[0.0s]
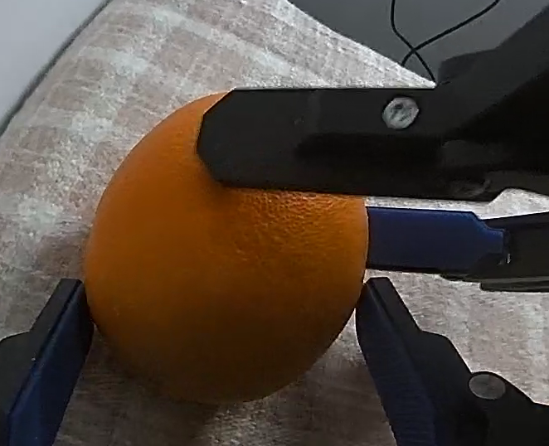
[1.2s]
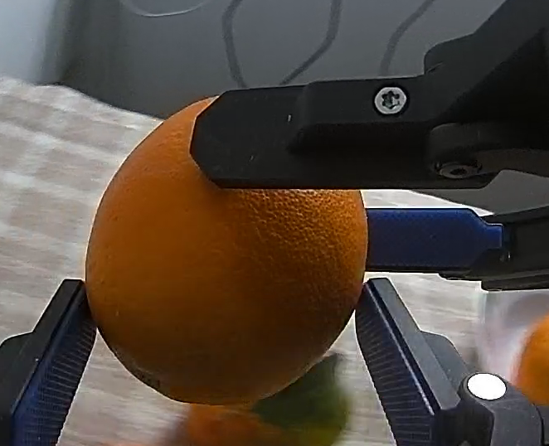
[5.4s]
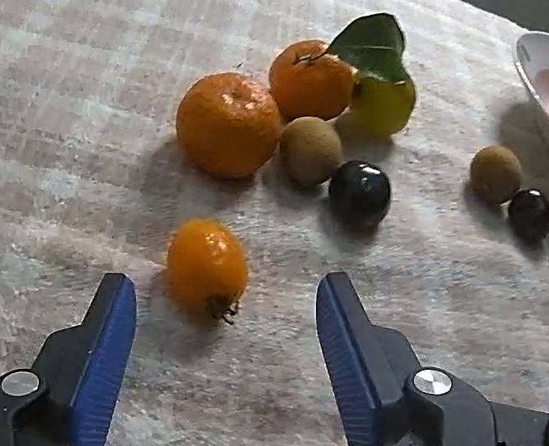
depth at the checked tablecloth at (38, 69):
194 millimeters
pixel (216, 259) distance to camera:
147 millimeters
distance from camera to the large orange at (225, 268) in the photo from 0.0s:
95 millimeters
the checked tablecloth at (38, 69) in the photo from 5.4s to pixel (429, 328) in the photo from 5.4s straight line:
188 millimeters
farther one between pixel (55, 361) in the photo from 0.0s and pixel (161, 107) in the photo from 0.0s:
pixel (161, 107) in the photo from 0.0s
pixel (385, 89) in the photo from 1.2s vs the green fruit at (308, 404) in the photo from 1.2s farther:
the green fruit at (308, 404) in the photo from 1.2s
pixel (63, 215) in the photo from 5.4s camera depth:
159 millimeters
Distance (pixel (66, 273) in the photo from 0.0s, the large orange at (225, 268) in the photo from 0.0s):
57 millimeters
